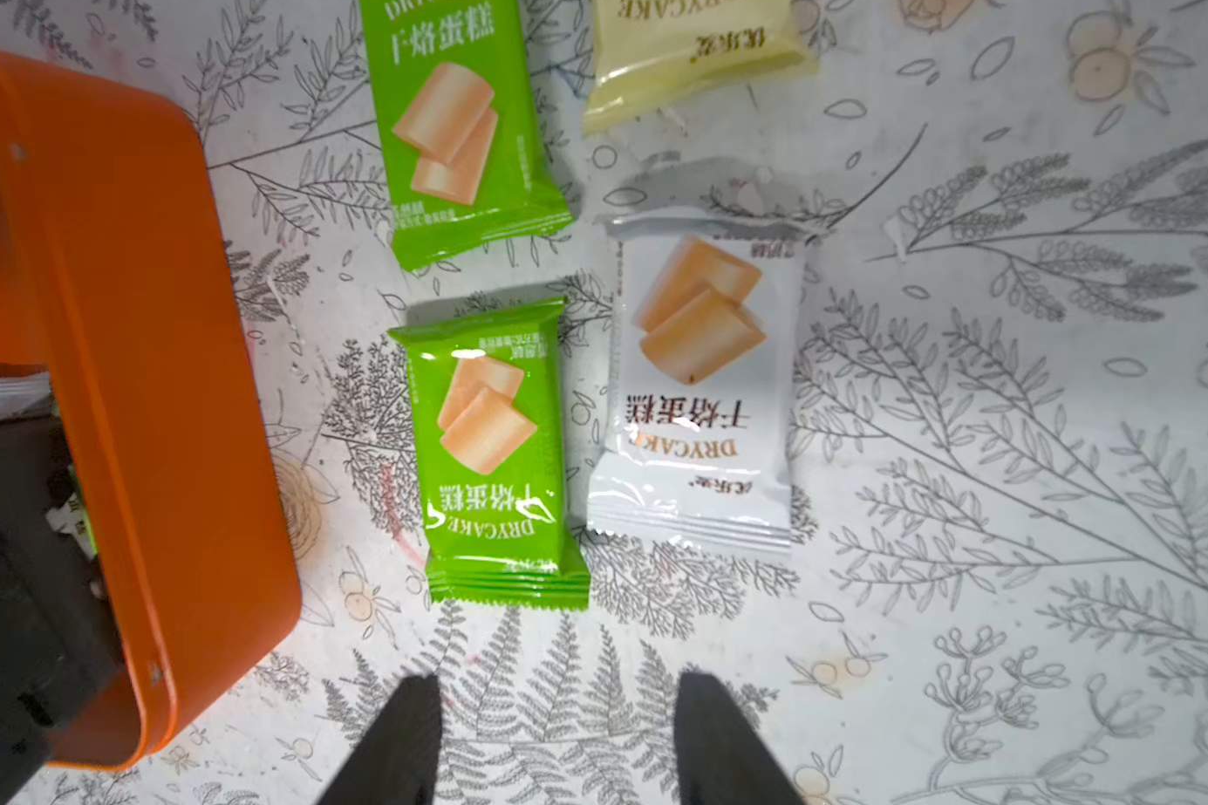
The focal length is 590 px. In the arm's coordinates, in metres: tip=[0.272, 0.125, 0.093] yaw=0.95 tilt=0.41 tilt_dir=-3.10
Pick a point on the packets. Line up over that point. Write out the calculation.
Packets: pixel (498, 446)
Going straight down, the gripper lands at: (627, 529)
Offset right in the image ~ -0.035 m
Offset up in the image ~ 0.021 m
Image right, in the arm's axes = (cos(yaw), sin(yaw)) = (cos(0.95), sin(0.95)) = (0.582, 0.813)
Image up, in the arm's axes = (-sin(yaw), cos(yaw)) = (-0.813, 0.582)
Move = offset right * image right + offset up * image up = -0.035 * (0.582, 0.813) + 0.021 * (-0.813, 0.582) = (-0.037, -0.016) m
Goal = tip + move = (0.272, 0.125) + (-0.037, -0.016) = (0.235, 0.109) m
Length of the move = sqrt((-0.037)**2 + (-0.016)**2) = 0.040 m
Lined up already (within 0.02 m)? 0.040 >= 0.02, so no
